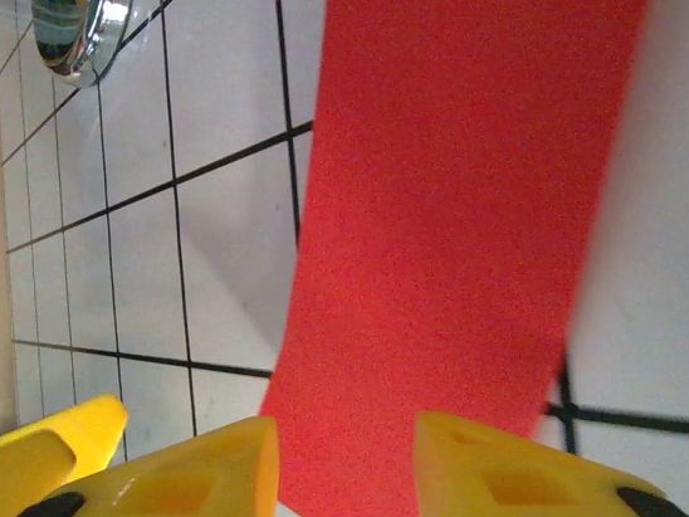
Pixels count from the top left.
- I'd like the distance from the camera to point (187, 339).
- 10.5 inches
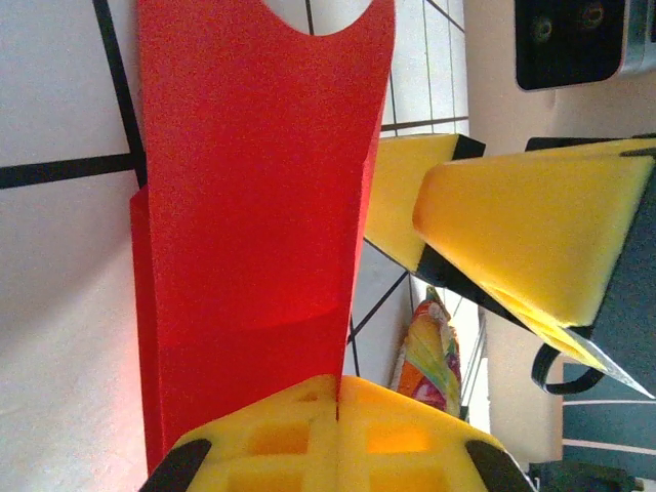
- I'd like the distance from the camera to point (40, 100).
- 3.2 inches
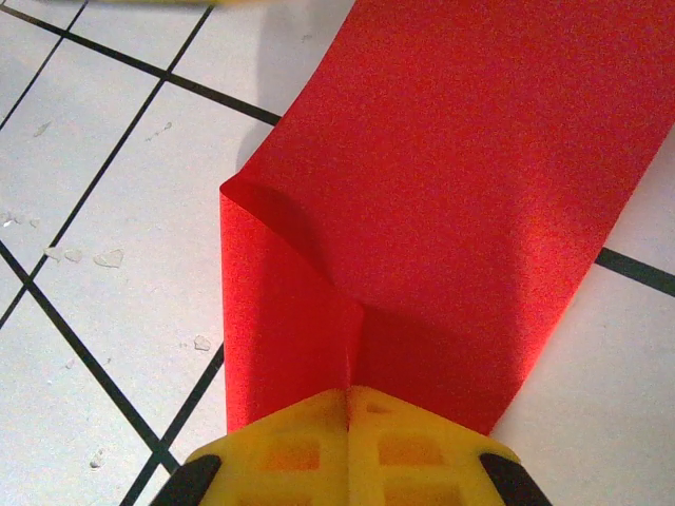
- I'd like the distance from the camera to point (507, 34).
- 4.2 inches
